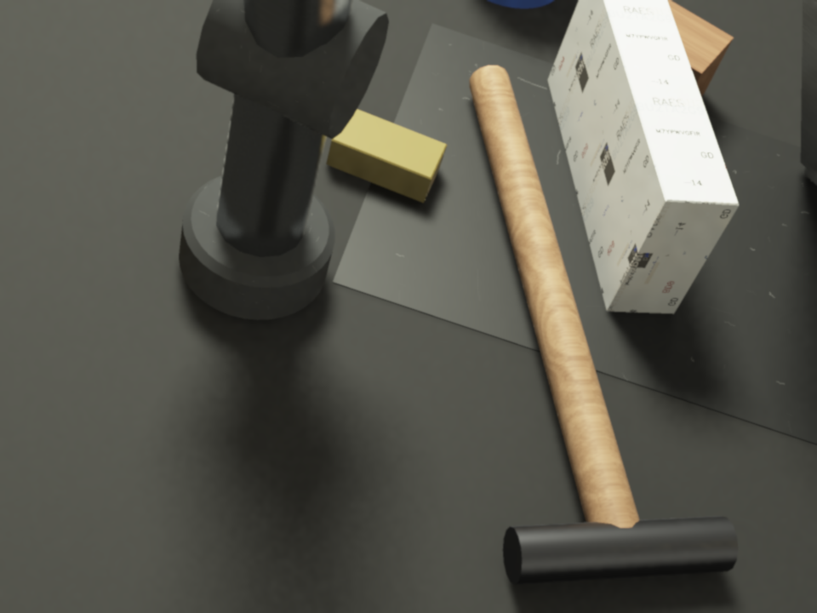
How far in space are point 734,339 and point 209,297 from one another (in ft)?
0.972

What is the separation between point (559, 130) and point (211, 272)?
26.9 cm

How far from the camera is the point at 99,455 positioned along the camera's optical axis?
0.624 metres

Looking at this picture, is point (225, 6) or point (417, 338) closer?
point (225, 6)

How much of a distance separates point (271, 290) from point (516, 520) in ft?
0.548

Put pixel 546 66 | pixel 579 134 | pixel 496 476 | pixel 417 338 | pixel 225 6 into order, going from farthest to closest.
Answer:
pixel 546 66, pixel 579 134, pixel 417 338, pixel 496 476, pixel 225 6

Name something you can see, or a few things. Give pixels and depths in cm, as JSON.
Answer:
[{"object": "hammer", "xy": [577, 398], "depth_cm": 67.3}]

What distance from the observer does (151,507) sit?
0.614 m

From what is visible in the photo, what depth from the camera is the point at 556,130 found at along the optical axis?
82.8cm

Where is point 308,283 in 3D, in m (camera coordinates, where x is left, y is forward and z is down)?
(0.051, 0.680, -0.012)

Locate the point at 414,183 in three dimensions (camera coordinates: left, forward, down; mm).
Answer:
(-4, 756, -70)

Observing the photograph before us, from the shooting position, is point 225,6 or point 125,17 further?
point 125,17

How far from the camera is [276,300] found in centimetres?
67.7

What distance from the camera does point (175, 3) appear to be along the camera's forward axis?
827mm

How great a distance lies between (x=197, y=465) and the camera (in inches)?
24.88

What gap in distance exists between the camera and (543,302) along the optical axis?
0.710 meters

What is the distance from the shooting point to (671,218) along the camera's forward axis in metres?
0.685

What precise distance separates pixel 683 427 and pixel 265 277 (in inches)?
9.29
